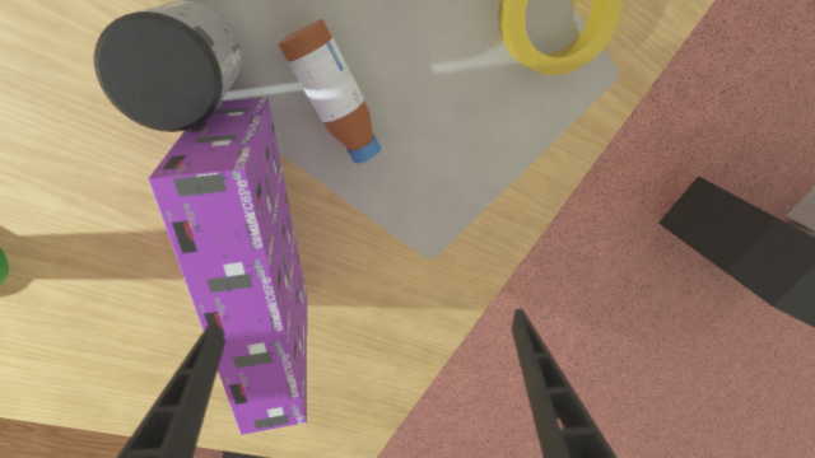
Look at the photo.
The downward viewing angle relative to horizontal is 58 deg.
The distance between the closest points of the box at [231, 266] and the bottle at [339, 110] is 34 mm.
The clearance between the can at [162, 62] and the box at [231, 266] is 7 mm.
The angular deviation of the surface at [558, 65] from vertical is 90 deg.
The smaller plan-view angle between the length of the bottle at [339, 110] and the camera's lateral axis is 66 deg.
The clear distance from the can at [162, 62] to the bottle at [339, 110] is 32 mm.
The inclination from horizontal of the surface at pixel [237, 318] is 0 deg.
